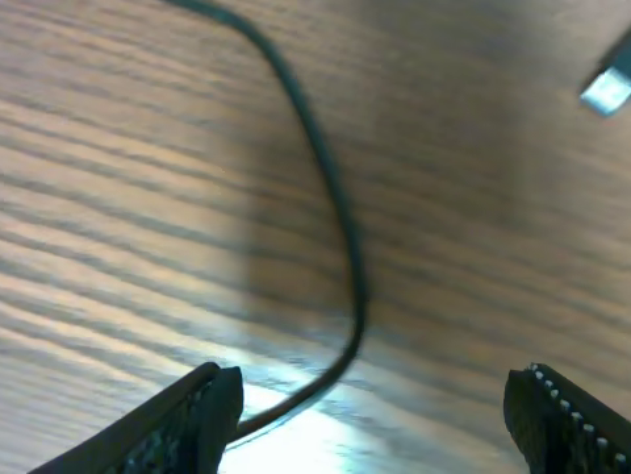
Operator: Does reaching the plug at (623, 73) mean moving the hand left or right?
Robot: right
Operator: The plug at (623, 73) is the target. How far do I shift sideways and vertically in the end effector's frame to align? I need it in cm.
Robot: 9.1 cm to the right / 5.8 cm up
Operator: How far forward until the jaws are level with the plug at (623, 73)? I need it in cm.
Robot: 9.5 cm
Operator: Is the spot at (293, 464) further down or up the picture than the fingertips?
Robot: down
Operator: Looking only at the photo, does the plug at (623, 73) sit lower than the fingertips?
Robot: no
